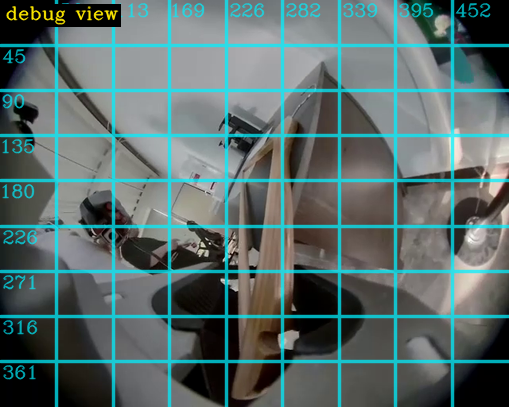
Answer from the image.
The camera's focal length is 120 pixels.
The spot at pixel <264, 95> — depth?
37.4 centimeters

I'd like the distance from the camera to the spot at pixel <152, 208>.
287.1 centimeters

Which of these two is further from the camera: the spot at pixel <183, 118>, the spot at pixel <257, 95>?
the spot at pixel <183, 118>

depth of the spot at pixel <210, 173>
126.4 centimeters

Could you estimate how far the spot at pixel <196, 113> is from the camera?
55.9 centimeters

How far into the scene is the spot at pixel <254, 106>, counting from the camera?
43.6 centimeters

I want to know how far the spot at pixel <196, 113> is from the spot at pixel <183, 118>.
14.7 centimeters

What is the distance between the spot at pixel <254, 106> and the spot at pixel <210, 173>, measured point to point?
96.4 centimeters

